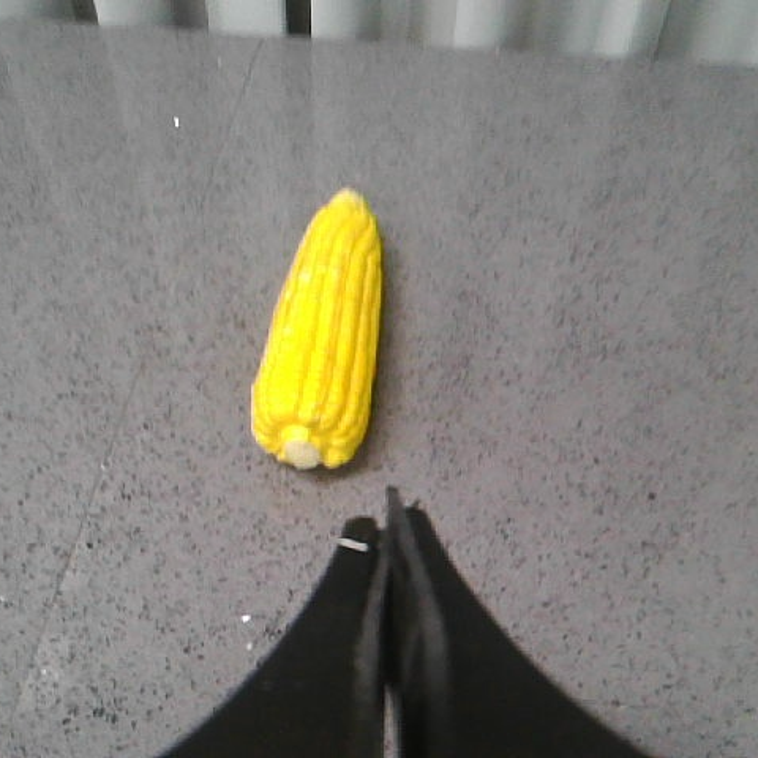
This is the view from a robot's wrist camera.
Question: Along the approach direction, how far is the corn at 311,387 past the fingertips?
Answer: 193 mm

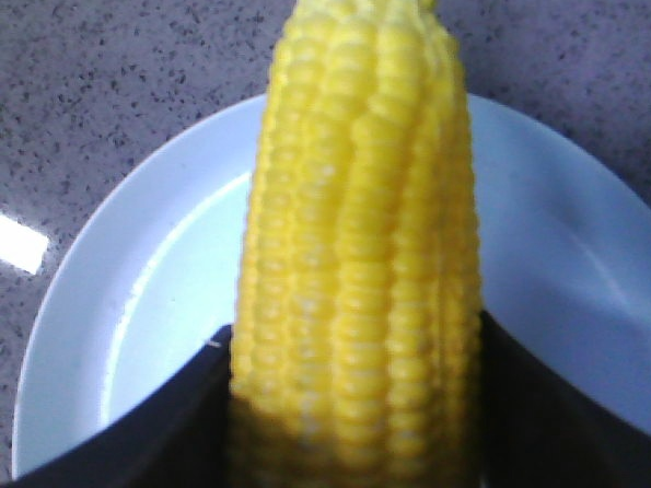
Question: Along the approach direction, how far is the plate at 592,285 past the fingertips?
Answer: 28 mm

